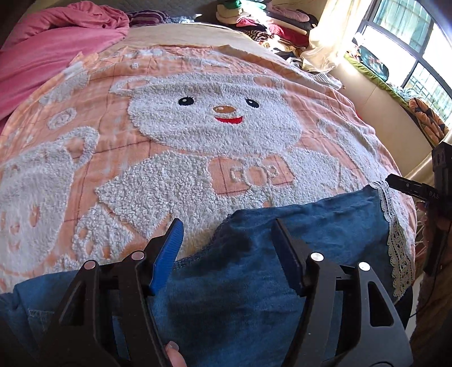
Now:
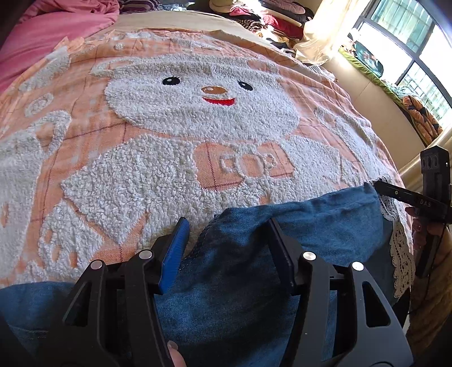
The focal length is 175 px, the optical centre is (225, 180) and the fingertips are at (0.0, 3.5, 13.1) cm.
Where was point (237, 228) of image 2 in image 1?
[246, 226]
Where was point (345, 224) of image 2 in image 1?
[337, 224]
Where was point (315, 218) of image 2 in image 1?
[312, 219]
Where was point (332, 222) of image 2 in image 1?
[326, 223]
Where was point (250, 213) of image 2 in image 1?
[258, 214]
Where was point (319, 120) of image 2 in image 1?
[321, 131]
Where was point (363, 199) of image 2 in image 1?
[357, 203]
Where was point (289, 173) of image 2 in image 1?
[289, 182]
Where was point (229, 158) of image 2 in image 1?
[237, 170]
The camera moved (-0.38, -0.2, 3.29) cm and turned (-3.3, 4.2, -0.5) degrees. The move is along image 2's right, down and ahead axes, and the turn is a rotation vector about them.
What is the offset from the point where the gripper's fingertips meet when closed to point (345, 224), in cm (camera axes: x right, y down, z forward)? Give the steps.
Same point in image 1: (337, 224)
Lens distortion: too large to triangulate
Depth by eye ~ 13.0 cm
Right of the camera ~ 11.1 cm
Down from the camera ~ 4.1 cm
From the fingertips = (right, down, depth) - fingertips = (11.1, 4.1, 13.0) - (0.0, 3.5, 13.1) = (11.1, 0.6, -0.1) cm
Would the fingertips close on that exact spot? no
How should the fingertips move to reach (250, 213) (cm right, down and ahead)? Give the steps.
Same point in image 1: (258, 214)
Lens distortion: small
With the camera's turn undone = (258, 214) rotated by (3.3, -4.2, 0.5) degrees = (244, 204)
Parallax in y = 204 - 213 = -9 px, too small to triangulate
Depth by eye ~ 11.4 cm
Right of the camera = (x - centre x) * depth / focal length = (250 - 225) * 11.4 / 175 = 1.6 cm
Down from the camera = (y - centre y) * depth / focal length = (213 - 180) * 11.4 / 175 = 2.1 cm
From the fingertips = (right, down, depth) - fingertips = (1.6, 2.1, 11.4) - (0.0, 3.5, 13.1) = (1.6, -1.4, -1.7) cm
Would the fingertips close on that exact spot? maybe
